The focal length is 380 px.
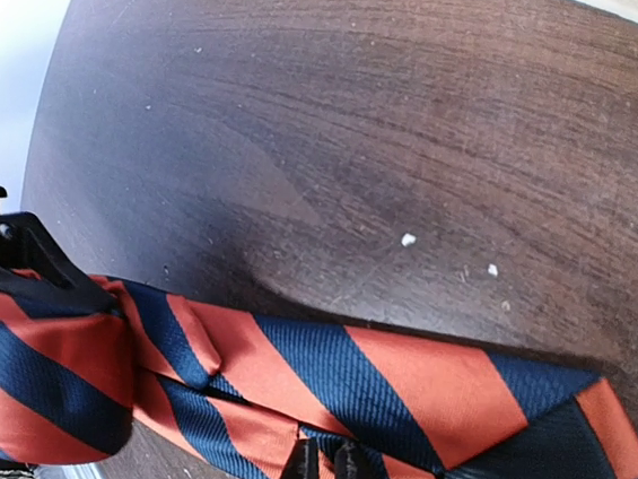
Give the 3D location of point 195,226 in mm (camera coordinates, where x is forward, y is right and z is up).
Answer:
(144, -48, 5)

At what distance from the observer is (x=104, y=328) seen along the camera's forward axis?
0.315ft

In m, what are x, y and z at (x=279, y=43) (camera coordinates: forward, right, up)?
(0.119, -0.014, 0.067)

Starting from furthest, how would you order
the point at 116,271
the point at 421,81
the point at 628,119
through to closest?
the point at 116,271
the point at 421,81
the point at 628,119

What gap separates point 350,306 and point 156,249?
0.11 m

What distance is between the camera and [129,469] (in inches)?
7.74

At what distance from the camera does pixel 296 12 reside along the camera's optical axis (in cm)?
11.5

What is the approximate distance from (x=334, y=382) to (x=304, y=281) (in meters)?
0.03

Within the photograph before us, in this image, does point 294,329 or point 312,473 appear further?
point 294,329

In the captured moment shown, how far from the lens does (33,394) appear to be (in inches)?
3.15

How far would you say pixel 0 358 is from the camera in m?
0.08

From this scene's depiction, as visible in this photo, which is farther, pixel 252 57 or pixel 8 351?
pixel 252 57

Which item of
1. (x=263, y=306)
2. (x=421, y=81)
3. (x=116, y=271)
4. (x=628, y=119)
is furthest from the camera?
(x=116, y=271)

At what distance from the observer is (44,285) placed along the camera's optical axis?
9.8 centimetres

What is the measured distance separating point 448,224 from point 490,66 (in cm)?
3.9

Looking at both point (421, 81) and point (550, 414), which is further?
point (421, 81)

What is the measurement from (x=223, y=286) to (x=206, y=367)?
3.4 centimetres

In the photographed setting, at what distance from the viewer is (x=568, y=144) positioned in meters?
0.07

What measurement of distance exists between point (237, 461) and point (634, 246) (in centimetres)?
12.0

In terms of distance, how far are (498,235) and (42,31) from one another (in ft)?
2.32

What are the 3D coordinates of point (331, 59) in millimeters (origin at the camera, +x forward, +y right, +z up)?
(105, 4, 53)

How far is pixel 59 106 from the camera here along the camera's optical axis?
34.0 centimetres

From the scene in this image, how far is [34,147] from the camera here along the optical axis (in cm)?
43.7
